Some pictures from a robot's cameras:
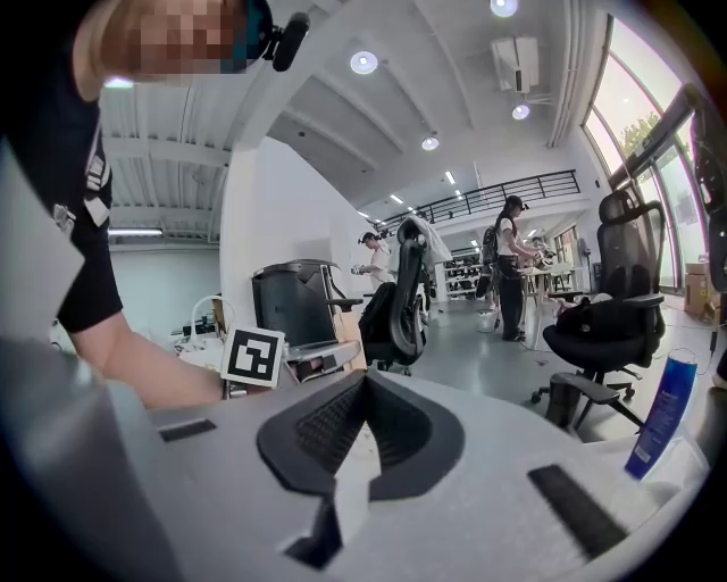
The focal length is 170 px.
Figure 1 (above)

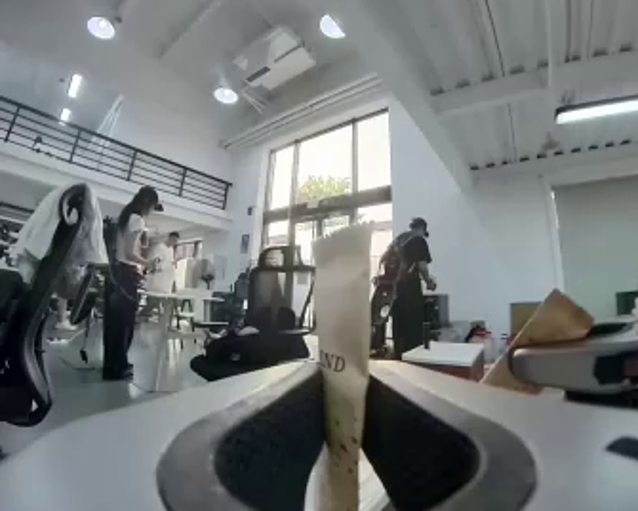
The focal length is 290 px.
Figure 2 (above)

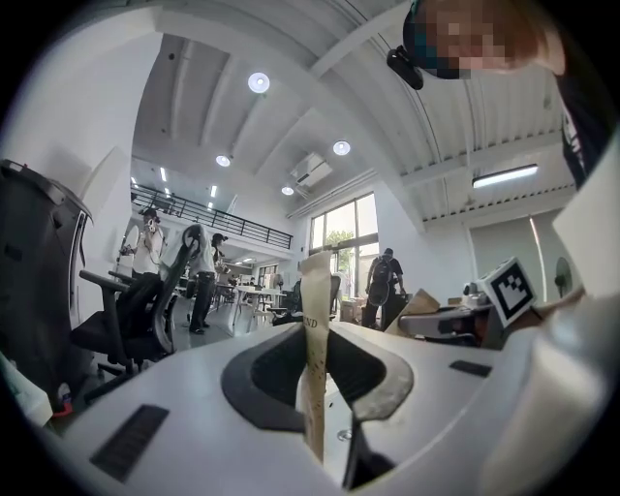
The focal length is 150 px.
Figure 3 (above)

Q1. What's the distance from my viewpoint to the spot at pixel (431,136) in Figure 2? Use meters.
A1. ~2.57 m

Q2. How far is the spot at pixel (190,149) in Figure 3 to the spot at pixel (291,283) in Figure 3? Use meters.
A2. ~7.01 m

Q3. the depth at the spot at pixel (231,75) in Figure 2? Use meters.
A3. ~5.52 m

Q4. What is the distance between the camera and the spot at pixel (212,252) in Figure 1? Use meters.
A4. ~3.26 m

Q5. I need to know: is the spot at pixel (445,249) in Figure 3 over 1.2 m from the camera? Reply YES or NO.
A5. YES

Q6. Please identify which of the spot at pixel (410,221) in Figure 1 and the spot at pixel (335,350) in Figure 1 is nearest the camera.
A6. the spot at pixel (335,350) in Figure 1

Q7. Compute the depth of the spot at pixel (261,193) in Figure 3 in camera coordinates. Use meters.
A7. ~6.26 m

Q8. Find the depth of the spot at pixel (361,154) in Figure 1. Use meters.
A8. ~5.35 m

